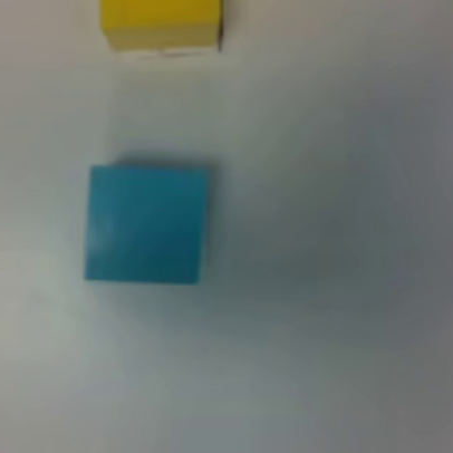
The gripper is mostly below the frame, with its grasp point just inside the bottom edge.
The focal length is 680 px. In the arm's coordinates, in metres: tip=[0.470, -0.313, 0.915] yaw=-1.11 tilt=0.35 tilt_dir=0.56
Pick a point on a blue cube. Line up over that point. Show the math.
Blue cube: pixel (146, 223)
Going straight down, the gripper lands at: (192, 323)
Gap right in the picture ≈ -0.016 m
Gap up in the picture ≈ 0.039 m
Picture right, in the arm's axes = (cos(yaw), sin(yaw)) = (cos(-1.11), sin(-1.11)) = (0.445, -0.896)
Picture up, in the arm's axes = (-sin(yaw), cos(yaw)) = (0.896, 0.445)
Move = gap right × picture right + gap up × picture up = -0.016 × (0.445, -0.896) + 0.039 × (0.896, 0.445) = (0.028, 0.032) m
New position = tip + move = (0.470, -0.313) + (0.028, 0.032) = (0.498, -0.281) m
Length of the move = √(0.028² + 0.032²) = 0.043 m
Lined up before moving (within 0.02 m)? 0.043 ≥ 0.02, so no
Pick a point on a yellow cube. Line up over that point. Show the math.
Yellow cube: pixel (162, 22)
Going straight down, the gripper lands at: (192, 323)
Gap right in the picture ≈ -0.011 m
Gap up in the picture ≈ 0.107 m
Picture right, in the arm's axes = (cos(yaw), sin(yaw)) = (cos(-1.11), sin(-1.11)) = (0.445, -0.896)
Picture up, in the arm's axes = (-sin(yaw), cos(yaw)) = (0.896, 0.445)
Move = gap right × picture right + gap up × picture up = -0.011 × (0.445, -0.896) + 0.107 × (0.896, 0.445) = (0.091, 0.057) m
New position = tip + move = (0.470, -0.313) + (0.091, 0.057) = (0.561, -0.256) m
Length of the move = √(0.091² + 0.057²) = 0.107 m
Lined up before moving (within 0.02 m)? 0.107 ≥ 0.02, so no
